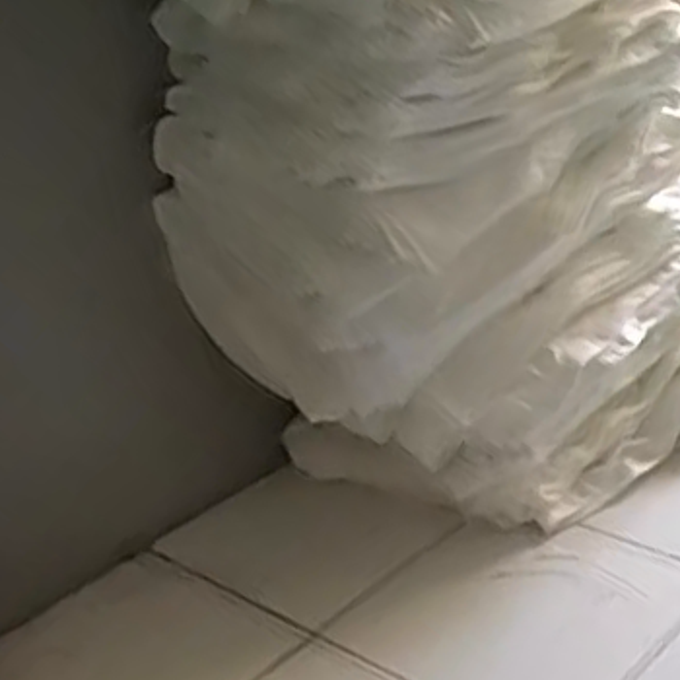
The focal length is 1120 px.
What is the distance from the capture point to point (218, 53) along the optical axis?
116.4 cm

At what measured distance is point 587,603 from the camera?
3.725 ft

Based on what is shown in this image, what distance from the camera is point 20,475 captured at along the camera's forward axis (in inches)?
58.68

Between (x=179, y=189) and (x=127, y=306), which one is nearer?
(x=179, y=189)

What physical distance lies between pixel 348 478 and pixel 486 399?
236 millimetres

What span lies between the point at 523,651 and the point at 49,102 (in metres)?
0.727

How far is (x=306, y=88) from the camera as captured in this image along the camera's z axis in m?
1.089

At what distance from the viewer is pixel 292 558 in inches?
51.68

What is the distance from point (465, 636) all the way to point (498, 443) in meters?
0.210

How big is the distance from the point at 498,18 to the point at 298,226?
298mm

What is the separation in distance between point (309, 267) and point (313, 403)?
15.0cm

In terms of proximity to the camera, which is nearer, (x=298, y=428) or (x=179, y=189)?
(x=179, y=189)

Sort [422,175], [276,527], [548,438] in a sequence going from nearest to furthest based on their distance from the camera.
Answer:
[422,175] → [548,438] → [276,527]

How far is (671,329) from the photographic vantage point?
137.6 centimetres

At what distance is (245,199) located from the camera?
4.050 feet

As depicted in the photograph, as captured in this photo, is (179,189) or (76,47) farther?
(179,189)

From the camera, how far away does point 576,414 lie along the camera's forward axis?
127.8cm

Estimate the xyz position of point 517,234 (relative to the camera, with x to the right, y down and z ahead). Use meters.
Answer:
(0.191, -0.114, 1.187)

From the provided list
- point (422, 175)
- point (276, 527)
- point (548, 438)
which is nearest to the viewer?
point (422, 175)

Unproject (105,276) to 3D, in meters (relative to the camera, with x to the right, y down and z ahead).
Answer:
(-0.286, -0.079, 1.407)

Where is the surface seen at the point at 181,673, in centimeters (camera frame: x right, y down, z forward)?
(-15.3, 32.5, 113.9)

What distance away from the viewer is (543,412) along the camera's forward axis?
122.3cm

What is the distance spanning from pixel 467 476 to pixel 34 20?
0.646m
